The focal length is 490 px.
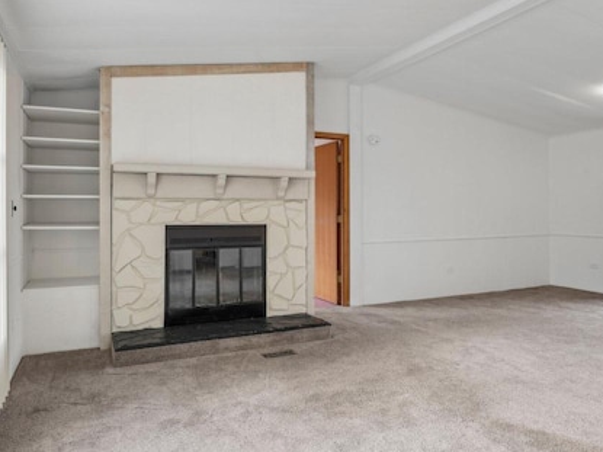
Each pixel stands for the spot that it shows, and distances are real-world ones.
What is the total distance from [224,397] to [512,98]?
484cm

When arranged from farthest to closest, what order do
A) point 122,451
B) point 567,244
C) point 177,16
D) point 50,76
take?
point 567,244, point 50,76, point 177,16, point 122,451

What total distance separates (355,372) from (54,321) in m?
2.48

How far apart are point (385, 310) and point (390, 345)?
56.4 inches

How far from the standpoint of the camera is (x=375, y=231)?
5.99 meters

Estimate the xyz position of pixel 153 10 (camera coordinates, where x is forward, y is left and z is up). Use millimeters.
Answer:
(3108, 965, 1398)

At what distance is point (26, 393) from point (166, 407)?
3.17 feet

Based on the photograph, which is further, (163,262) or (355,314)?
(355,314)

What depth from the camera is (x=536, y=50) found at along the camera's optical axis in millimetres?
4412

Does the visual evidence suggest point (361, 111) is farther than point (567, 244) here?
No

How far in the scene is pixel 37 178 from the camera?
4.47 m

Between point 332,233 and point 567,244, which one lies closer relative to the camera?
point 332,233

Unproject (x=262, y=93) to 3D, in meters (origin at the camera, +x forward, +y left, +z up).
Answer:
(4.62, 0.38, 1.26)

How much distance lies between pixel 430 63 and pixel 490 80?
2.72 feet

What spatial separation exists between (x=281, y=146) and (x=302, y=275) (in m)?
1.28

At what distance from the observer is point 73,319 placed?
4031 millimetres

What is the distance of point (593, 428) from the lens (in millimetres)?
2690

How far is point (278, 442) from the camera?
2.46 m

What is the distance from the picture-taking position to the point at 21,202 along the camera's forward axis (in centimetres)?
377

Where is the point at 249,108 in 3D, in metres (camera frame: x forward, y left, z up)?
(4.56, 0.50, 1.11)

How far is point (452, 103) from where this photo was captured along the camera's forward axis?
637cm

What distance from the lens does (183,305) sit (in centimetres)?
429

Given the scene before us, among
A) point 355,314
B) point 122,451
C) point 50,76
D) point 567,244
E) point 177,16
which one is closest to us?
point 122,451
